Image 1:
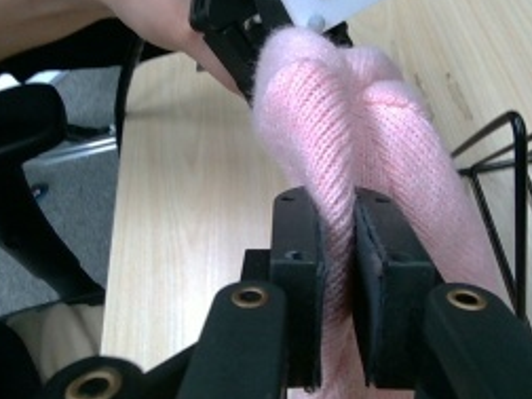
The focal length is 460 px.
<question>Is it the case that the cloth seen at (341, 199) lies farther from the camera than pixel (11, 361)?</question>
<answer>no</answer>
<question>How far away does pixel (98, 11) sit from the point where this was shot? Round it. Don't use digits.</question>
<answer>twenty-eight centimetres</answer>
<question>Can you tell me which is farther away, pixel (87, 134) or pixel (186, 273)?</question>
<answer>pixel (87, 134)</answer>
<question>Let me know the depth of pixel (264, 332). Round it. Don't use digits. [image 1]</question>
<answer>six centimetres</answer>
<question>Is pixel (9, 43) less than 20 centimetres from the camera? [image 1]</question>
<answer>no</answer>
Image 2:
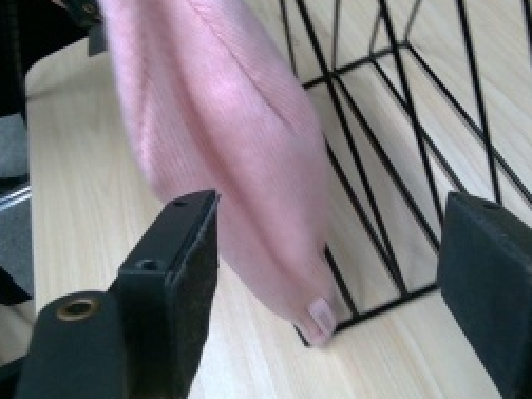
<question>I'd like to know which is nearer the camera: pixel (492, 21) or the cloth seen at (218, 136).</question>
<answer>the cloth seen at (218, 136)</answer>
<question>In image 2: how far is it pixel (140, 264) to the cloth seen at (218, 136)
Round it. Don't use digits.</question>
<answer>ten centimetres</answer>
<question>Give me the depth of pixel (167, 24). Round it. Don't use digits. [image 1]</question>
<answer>twenty-four centimetres</answer>
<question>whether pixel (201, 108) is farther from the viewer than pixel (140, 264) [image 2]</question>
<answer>yes</answer>
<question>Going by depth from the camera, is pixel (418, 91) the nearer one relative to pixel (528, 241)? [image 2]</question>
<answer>no</answer>
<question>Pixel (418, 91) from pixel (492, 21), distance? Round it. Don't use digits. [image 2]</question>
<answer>nine centimetres</answer>
